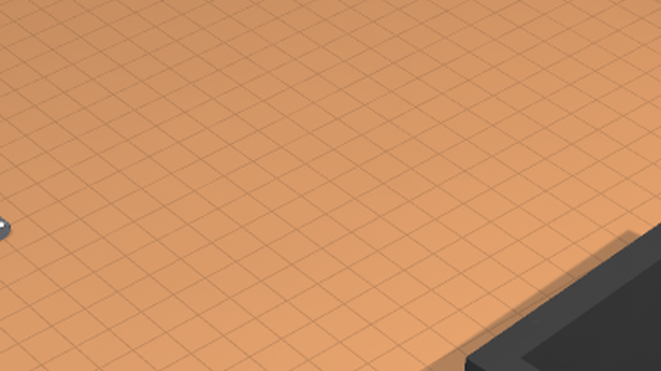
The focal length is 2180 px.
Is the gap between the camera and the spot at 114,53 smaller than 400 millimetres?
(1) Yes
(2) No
(2)
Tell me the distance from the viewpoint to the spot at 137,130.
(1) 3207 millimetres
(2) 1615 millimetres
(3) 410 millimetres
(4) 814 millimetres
(4)
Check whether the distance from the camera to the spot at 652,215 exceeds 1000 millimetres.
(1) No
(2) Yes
(1)
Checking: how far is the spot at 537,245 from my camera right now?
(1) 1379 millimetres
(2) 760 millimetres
(2)
